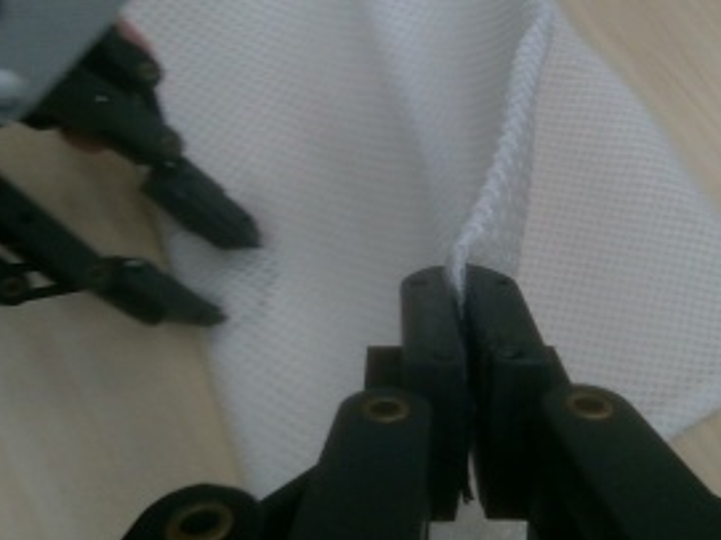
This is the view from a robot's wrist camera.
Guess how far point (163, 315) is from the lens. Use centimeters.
19.1 centimeters
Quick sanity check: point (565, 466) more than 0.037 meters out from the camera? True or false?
true
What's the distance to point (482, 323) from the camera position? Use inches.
3.4 inches
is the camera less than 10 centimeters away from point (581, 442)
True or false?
true
